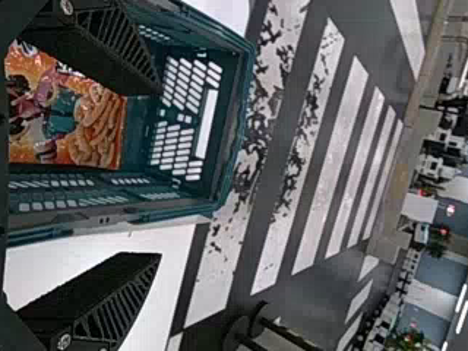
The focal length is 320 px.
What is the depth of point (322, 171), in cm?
311.9
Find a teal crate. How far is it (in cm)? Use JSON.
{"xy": [168, 185], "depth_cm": 43.4}
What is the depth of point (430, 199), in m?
7.87
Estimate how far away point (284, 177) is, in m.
2.49
